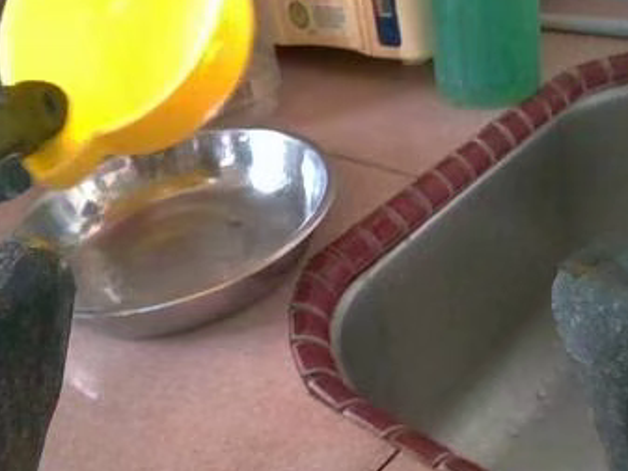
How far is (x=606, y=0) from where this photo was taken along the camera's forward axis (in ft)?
1.758

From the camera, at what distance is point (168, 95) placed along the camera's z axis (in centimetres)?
26.3

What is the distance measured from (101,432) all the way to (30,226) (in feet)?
0.492

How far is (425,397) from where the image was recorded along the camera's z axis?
16.14 inches

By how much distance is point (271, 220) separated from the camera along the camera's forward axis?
371 millimetres

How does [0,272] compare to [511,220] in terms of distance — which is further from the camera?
[511,220]

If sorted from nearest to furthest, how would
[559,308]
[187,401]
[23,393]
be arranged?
[23,393]
[559,308]
[187,401]

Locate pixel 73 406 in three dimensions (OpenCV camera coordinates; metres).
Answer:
(-0.095, 0.067, 0.289)

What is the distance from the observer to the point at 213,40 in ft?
0.869

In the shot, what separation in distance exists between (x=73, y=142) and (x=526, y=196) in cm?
26.2

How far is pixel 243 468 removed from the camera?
0.818 ft

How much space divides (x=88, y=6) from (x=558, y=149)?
27.5 centimetres

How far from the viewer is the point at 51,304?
88 mm

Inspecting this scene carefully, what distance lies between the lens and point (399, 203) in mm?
373

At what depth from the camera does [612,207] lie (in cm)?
47.6

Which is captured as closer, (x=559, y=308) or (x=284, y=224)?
(x=559, y=308)

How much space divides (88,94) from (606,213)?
12.85 inches

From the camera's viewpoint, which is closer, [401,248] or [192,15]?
[192,15]

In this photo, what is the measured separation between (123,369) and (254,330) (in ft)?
0.182

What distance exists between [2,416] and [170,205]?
0.338 m

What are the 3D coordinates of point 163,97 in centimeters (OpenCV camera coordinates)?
(-5.4, -4.9, 26.3)

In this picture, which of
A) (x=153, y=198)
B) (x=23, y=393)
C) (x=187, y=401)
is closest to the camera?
(x=23, y=393)

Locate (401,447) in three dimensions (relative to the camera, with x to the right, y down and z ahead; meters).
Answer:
(0.028, 0.068, 0.246)
